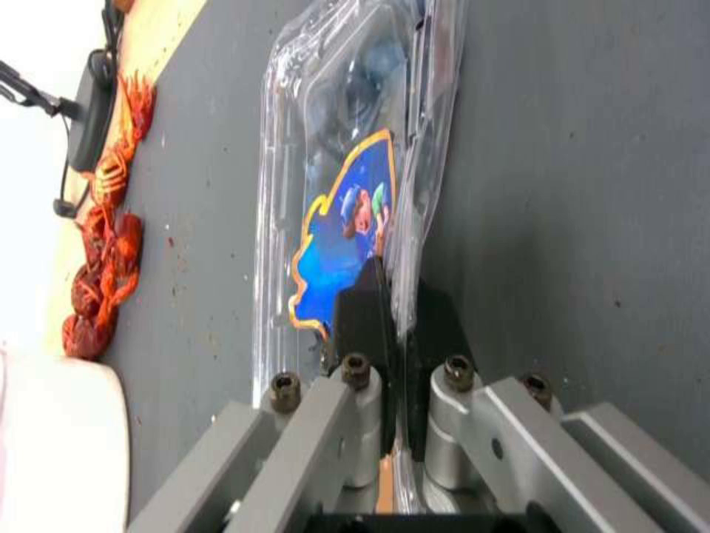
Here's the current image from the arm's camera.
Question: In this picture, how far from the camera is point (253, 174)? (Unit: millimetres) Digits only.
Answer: 232

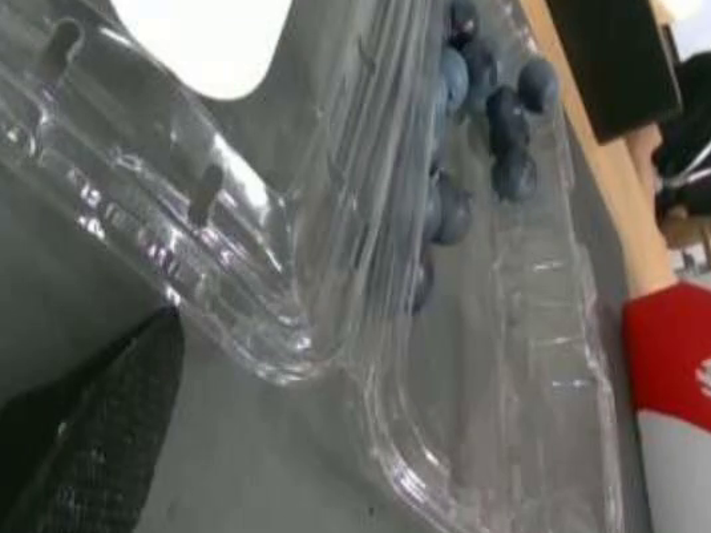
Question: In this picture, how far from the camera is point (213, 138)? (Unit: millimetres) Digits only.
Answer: 138

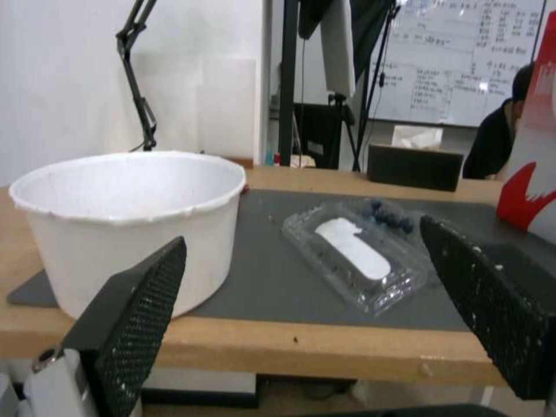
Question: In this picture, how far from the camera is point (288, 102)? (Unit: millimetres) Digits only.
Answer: 973

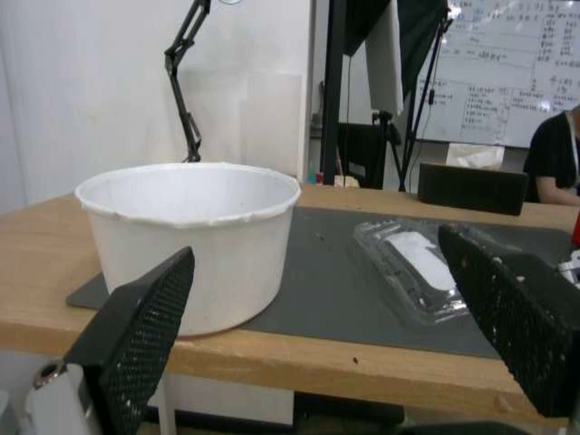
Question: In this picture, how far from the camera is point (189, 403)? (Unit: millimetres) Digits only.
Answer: 1117

